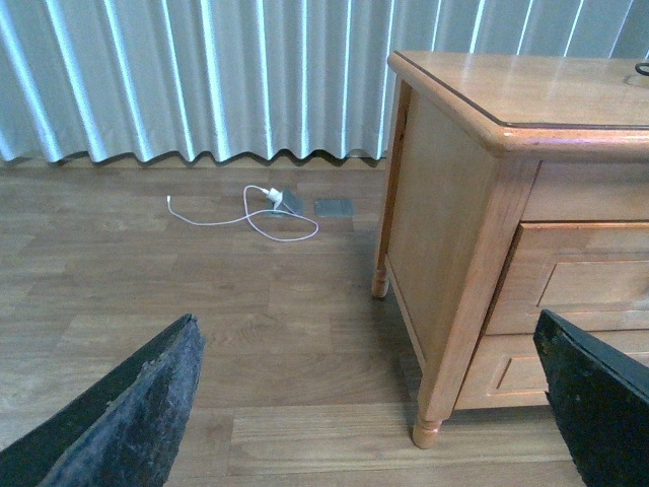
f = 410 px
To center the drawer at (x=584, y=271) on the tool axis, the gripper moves 266 mm to the right and 165 mm down.
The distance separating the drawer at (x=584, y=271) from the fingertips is 417 mm.
